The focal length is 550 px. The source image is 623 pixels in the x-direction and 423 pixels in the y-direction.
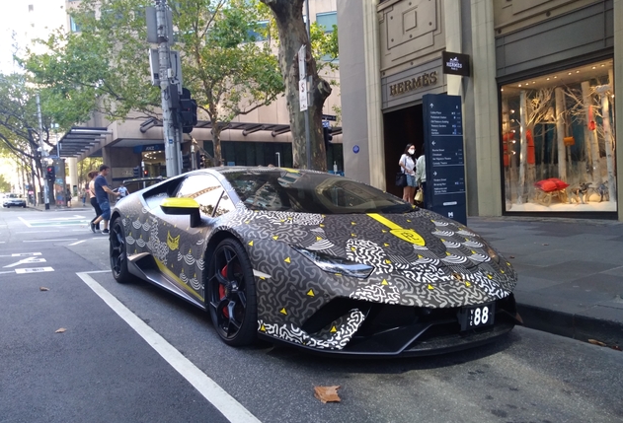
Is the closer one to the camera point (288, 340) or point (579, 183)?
point (288, 340)

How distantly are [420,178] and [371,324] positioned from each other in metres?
9.49

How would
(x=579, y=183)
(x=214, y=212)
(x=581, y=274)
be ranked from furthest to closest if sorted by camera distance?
(x=579, y=183) > (x=581, y=274) > (x=214, y=212)

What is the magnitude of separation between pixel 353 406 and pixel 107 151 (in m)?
40.9

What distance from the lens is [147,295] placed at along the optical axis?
5645 mm

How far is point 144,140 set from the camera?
37.4m

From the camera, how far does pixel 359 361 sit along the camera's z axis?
3462mm

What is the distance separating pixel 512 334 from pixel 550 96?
847 cm

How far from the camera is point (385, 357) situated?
305 centimetres

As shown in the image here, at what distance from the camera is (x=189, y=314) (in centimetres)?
482

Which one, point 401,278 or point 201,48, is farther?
point 201,48

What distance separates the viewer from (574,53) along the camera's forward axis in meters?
10.2

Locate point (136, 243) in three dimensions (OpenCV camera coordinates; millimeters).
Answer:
(-1808, 327, 5662)

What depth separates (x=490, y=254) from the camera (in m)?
3.86

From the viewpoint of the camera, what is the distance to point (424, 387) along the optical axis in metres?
3.10

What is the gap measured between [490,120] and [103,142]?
3362 cm

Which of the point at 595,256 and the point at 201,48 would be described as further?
the point at 201,48

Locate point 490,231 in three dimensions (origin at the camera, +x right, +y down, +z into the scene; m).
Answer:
(3.15, 0.35, 9.62)

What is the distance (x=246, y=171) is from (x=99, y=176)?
9068mm

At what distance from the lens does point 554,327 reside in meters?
4.25

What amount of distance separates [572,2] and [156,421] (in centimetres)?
1046

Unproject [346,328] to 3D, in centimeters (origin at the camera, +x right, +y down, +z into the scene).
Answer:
(20, 66, 308)

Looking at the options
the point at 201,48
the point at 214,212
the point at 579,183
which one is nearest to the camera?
the point at 214,212
